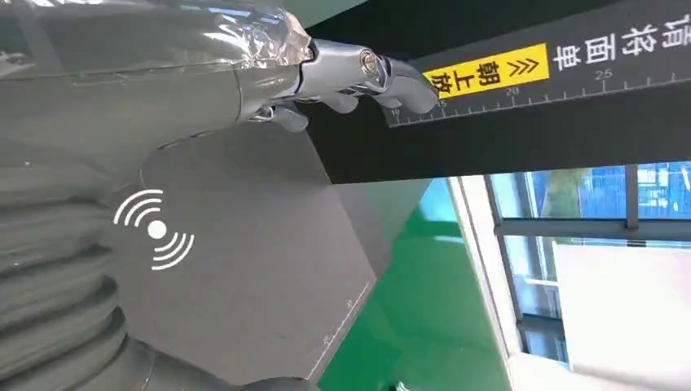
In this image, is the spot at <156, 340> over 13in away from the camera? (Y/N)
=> N.
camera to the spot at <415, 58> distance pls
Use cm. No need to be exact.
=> 19cm.
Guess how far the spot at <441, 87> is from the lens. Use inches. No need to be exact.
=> 8in.
